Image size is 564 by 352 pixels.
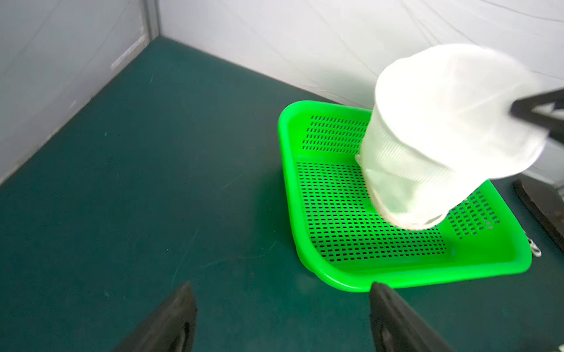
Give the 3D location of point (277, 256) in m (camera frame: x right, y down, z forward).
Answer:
(-0.006, 0.105, 0.316)

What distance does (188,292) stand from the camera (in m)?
0.091

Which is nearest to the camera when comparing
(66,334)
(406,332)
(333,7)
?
(406,332)

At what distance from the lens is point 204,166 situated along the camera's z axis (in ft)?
1.179

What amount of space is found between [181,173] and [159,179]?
3.1cm

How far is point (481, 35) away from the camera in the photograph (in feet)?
1.400

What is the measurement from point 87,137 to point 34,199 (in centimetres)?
9.9

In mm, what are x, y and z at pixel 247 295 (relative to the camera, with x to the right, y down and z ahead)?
(-43, 138, 281)

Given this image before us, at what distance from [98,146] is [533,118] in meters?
0.508

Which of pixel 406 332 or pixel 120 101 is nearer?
pixel 406 332

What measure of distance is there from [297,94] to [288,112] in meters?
0.218

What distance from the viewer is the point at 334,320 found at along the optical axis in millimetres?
293

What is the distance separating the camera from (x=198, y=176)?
1.143 feet

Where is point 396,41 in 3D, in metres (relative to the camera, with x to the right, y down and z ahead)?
(0.235, -0.261, 0.454)

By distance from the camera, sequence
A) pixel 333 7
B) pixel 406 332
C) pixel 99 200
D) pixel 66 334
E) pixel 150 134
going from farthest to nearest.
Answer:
pixel 333 7
pixel 150 134
pixel 99 200
pixel 66 334
pixel 406 332

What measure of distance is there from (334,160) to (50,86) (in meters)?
0.477

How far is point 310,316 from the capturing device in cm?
28.8

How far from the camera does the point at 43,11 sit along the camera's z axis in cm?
30.4

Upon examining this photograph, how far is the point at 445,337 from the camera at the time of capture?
320mm

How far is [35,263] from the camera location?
0.244 m

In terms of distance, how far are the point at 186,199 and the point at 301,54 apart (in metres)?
0.376

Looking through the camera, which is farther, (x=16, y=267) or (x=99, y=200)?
(x=99, y=200)

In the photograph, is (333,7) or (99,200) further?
(333,7)
